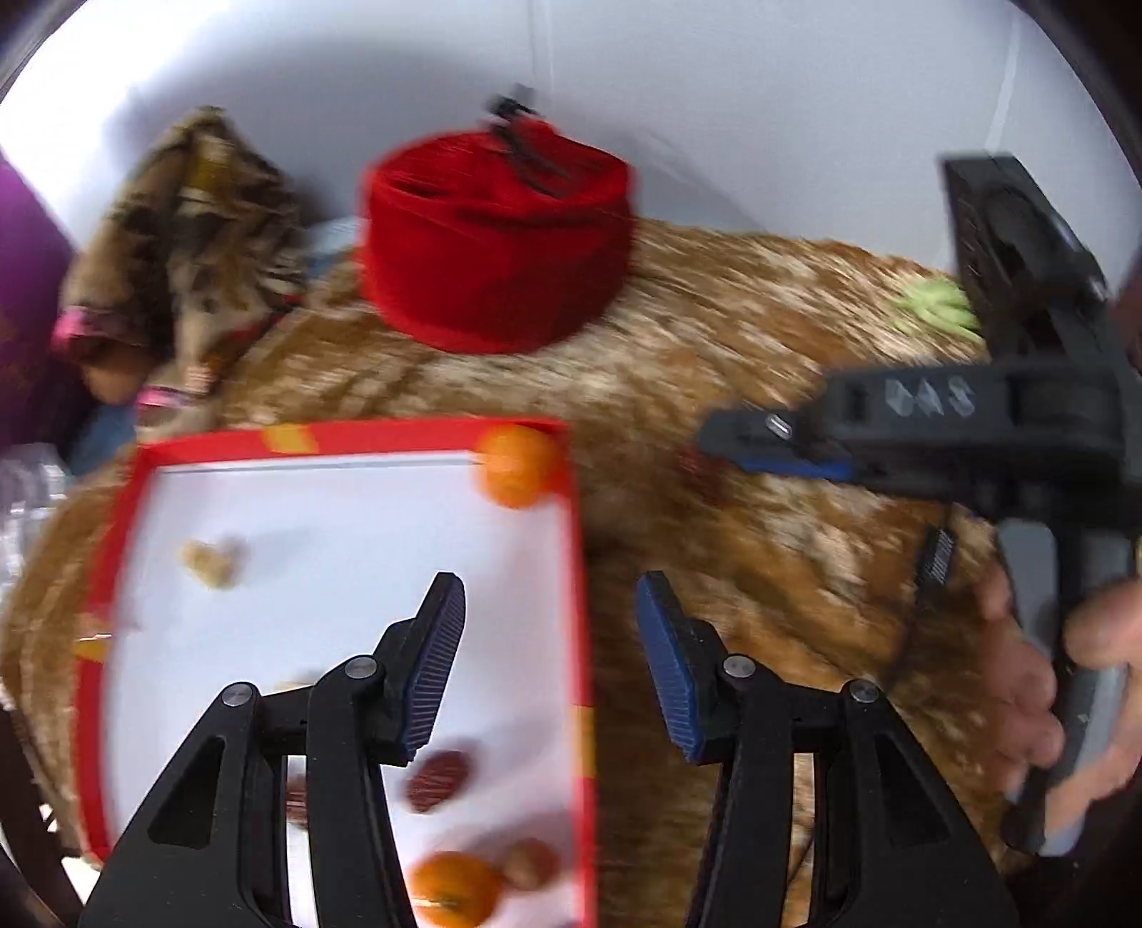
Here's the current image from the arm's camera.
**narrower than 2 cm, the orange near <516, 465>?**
no

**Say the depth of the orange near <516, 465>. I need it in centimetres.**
Around 17.0 cm.

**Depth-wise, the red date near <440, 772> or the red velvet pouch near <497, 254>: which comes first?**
The red date is the nearer one.

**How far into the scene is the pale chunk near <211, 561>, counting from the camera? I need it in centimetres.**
The camera is 16.2 cm from the pale chunk near <211, 561>.

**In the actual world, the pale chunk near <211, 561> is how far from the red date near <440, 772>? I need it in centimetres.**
14.3 cm or so.

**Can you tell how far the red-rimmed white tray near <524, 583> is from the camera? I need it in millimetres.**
It's roughly 173 mm from the lens.

